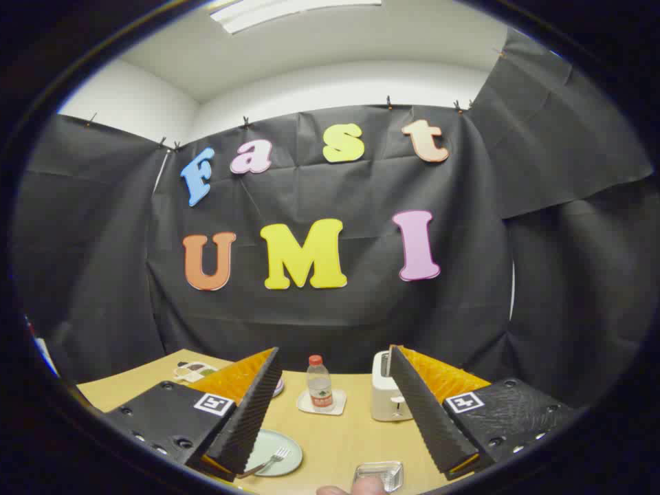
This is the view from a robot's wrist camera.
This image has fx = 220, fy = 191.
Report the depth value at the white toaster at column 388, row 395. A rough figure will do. 346 mm
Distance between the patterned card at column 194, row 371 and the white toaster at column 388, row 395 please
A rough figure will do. 718 mm
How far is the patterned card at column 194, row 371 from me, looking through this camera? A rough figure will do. 592 mm
